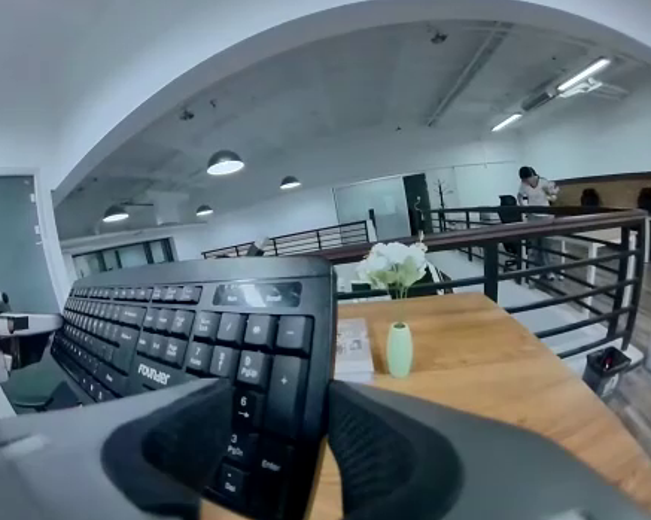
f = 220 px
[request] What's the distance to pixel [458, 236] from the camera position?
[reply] 0.96 meters
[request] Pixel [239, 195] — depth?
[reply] 6.32 meters
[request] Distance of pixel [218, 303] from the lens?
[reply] 0.11 meters
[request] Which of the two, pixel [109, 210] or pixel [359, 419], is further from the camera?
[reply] pixel [109, 210]
